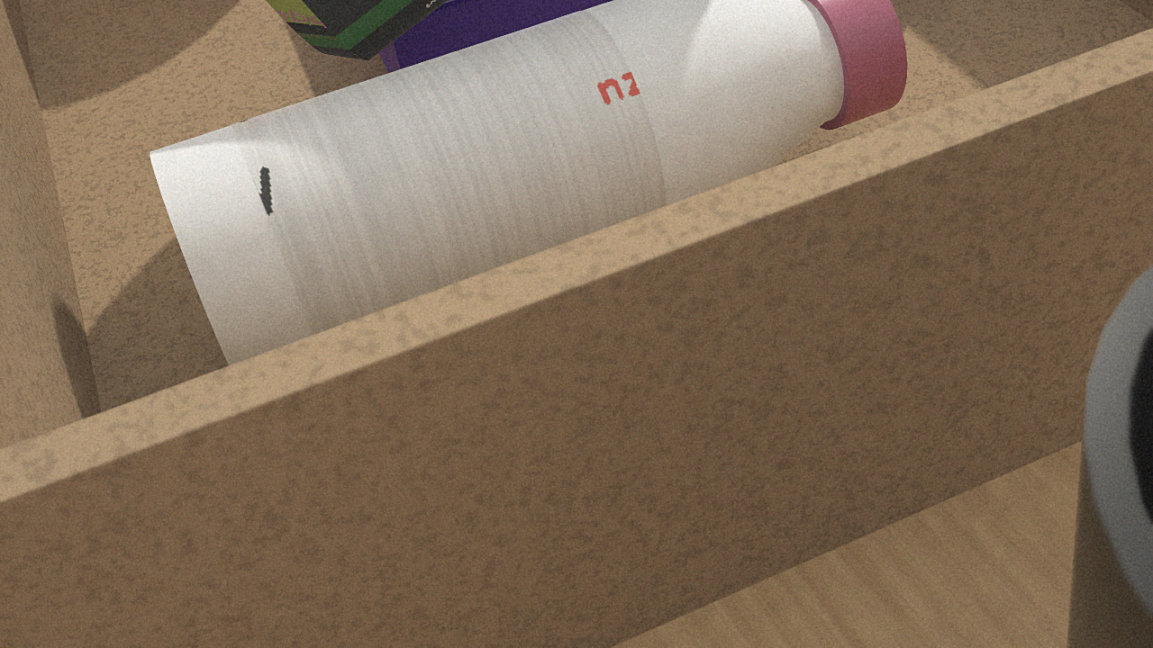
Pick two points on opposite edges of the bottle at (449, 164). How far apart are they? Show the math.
Actual span ≈ 14.0 cm
Edge pixels: (186, 260), (891, 4)
Span in the image = √((891 - 186)² + (260 - 4)²) = 750 px
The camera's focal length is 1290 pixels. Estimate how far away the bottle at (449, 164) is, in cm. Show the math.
Distance = focal length × actual span / span in the image = 1290 × 14.0 / 750 = 24.1 cm
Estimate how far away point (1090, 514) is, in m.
0.092
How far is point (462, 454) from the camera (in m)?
0.159
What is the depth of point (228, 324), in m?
0.217
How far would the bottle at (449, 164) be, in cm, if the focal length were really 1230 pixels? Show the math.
Distance = focal length × actual span / span in the image = 1230 × 14.0 / 750 = 23.0 cm
